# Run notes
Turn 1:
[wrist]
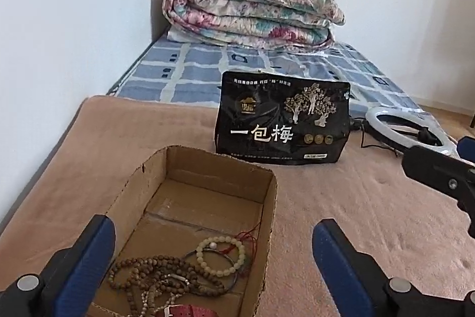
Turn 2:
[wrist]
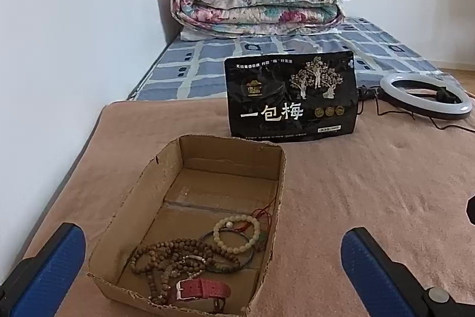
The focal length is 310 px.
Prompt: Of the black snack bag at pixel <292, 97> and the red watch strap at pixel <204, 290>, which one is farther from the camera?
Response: The black snack bag

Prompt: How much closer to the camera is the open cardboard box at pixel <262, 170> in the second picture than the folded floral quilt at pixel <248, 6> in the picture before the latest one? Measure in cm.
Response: 69.1 cm

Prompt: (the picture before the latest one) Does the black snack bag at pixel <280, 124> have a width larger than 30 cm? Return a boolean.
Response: False

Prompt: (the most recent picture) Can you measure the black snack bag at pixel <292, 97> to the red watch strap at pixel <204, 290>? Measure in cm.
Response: 37.0 cm

